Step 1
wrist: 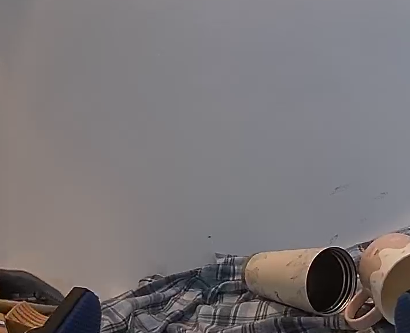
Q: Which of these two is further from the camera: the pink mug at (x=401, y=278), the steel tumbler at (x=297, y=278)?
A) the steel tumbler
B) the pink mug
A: A) the steel tumbler
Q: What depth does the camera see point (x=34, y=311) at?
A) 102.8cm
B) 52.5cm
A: B) 52.5cm
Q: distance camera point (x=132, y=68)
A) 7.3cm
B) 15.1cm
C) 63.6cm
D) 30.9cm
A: C) 63.6cm
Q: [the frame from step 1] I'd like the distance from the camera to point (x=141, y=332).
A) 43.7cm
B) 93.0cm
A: A) 43.7cm
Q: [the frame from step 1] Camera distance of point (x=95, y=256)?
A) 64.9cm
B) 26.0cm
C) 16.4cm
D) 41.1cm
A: A) 64.9cm
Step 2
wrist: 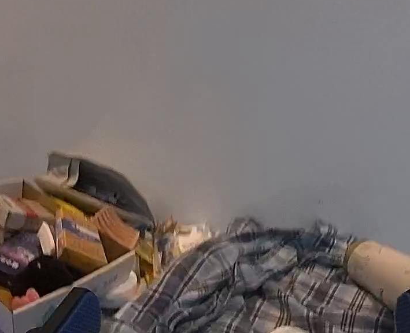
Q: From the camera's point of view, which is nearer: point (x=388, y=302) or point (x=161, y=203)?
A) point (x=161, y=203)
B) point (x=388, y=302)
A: B) point (x=388, y=302)
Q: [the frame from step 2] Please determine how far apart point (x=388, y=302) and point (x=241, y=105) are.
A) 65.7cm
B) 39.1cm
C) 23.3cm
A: B) 39.1cm
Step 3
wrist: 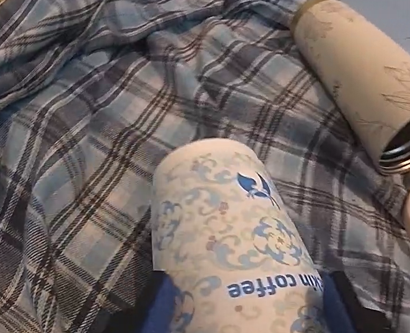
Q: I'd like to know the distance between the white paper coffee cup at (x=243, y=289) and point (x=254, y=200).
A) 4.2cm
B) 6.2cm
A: A) 4.2cm
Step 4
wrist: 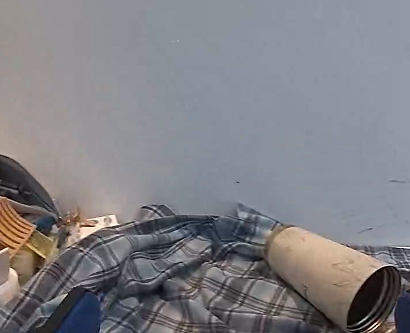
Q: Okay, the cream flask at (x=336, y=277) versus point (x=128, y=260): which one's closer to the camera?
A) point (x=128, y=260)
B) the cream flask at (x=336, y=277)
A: B) the cream flask at (x=336, y=277)
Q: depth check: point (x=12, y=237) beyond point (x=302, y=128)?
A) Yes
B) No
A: B) No
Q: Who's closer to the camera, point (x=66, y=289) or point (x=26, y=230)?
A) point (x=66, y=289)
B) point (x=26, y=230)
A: A) point (x=66, y=289)
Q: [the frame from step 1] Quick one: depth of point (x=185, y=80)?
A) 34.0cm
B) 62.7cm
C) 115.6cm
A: B) 62.7cm
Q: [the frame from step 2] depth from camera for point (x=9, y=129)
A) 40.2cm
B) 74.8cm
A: B) 74.8cm
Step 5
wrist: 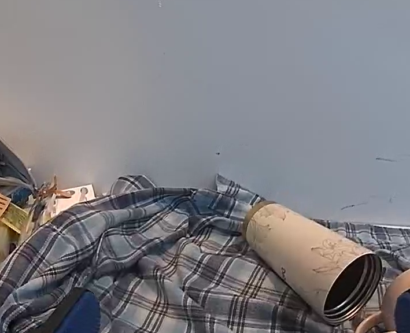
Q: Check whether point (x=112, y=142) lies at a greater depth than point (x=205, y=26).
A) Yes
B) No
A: A) Yes
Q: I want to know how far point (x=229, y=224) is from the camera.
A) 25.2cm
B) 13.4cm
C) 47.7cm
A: C) 47.7cm
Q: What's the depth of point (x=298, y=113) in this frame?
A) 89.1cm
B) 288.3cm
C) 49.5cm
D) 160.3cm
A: C) 49.5cm
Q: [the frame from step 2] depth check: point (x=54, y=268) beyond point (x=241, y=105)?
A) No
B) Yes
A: A) No
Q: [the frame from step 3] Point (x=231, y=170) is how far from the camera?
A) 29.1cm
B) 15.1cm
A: B) 15.1cm
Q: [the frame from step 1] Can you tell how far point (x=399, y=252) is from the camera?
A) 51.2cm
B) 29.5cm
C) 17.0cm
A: B) 29.5cm
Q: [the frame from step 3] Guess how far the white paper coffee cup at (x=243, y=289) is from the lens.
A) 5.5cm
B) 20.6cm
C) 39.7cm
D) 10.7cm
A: D) 10.7cm
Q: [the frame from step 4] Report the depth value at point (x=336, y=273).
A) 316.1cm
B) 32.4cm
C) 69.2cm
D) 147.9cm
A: B) 32.4cm
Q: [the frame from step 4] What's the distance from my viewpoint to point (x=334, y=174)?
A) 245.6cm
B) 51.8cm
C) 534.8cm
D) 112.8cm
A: B) 51.8cm
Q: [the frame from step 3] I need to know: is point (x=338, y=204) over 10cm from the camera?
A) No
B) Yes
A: B) Yes
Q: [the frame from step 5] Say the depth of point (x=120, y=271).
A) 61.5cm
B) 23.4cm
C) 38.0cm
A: C) 38.0cm
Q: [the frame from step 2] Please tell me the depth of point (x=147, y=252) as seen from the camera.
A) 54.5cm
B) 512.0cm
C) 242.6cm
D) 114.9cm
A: A) 54.5cm
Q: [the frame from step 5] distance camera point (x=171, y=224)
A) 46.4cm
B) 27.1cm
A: A) 46.4cm
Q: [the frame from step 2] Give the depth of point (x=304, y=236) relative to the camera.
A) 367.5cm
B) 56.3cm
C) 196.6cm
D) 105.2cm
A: B) 56.3cm
